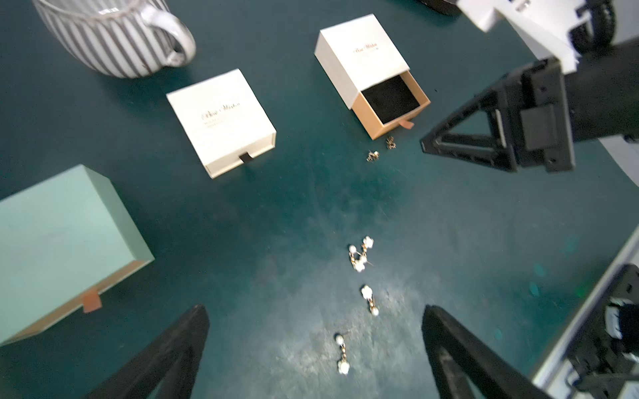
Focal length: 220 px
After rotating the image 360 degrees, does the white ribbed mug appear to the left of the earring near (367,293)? yes
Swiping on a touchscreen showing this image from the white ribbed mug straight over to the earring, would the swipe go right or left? right
